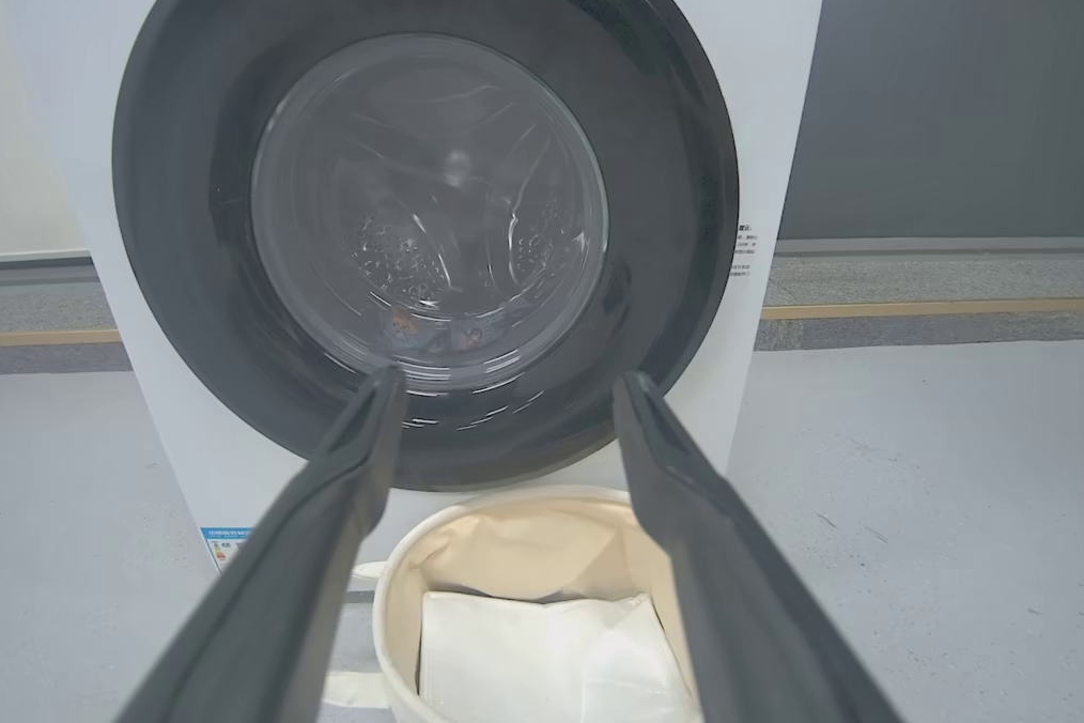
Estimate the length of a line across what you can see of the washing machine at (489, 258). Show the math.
Physical span ≈ 63.0 cm
Endpoints: (94, 258), (770, 258)
Span in pixels = 770 - 94 = 676 px
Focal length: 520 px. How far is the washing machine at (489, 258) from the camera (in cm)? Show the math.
Depth = focal length × physical span / span in pixels = 520 × 63.0 / 676 = 48.5 cm
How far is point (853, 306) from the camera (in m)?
1.33
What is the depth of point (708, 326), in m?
0.47
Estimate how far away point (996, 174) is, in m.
1.56
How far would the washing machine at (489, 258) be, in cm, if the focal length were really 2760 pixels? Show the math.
Depth = focal length × physical span / span in pixels = 2760 × 63.0 / 676 = 257.2 cm
